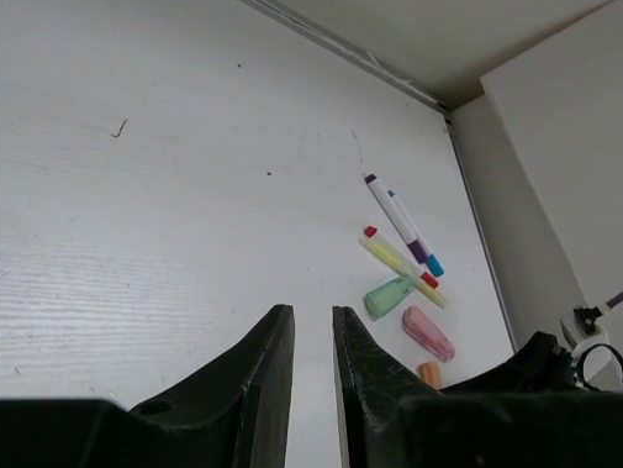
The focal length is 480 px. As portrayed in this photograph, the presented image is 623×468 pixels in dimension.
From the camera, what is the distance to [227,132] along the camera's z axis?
0.428 metres

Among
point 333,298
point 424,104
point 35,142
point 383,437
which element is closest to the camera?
point 383,437

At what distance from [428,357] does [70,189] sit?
383mm

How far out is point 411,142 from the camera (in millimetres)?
674

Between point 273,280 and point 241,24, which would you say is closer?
point 273,280

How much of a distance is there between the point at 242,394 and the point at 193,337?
26.4 cm

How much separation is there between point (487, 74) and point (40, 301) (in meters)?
0.729

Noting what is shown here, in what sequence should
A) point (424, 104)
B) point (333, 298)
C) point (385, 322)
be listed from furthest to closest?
point (424, 104) → point (385, 322) → point (333, 298)

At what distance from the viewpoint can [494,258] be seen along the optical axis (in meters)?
0.770

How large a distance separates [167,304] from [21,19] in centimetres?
21.1

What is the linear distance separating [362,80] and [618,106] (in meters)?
0.360

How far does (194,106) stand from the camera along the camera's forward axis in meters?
0.411

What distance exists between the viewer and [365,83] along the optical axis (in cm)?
64.3

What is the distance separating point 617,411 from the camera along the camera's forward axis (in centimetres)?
3.2

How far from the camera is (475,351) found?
0.592 m

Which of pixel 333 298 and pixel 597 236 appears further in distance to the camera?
pixel 597 236

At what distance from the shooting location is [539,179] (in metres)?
0.713

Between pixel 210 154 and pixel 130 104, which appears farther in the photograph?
pixel 210 154

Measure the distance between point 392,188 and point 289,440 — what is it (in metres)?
0.339

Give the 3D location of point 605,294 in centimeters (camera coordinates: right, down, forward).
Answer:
(40.4, 8.3, 64.1)

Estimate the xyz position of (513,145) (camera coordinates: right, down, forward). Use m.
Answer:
(0.313, -0.137, 0.741)

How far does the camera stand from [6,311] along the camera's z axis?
0.854ft

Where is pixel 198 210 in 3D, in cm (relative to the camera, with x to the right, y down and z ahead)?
(-8.6, -1.7, 37.4)
